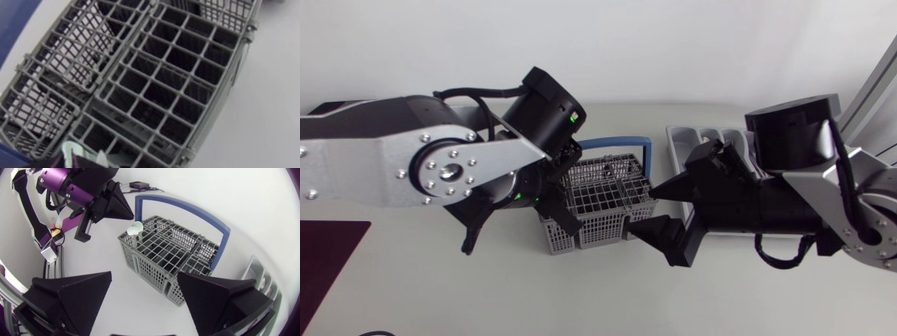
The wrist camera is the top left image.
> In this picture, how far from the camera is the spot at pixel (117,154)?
Approximately 15.9 centimeters.
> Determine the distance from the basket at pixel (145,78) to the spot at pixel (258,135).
Approximately 15.7 centimeters.
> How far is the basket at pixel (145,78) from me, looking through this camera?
Approximately 17.1 centimeters.
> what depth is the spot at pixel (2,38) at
Approximately 8.5 centimeters.
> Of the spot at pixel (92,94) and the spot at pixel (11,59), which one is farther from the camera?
The spot at pixel (11,59).
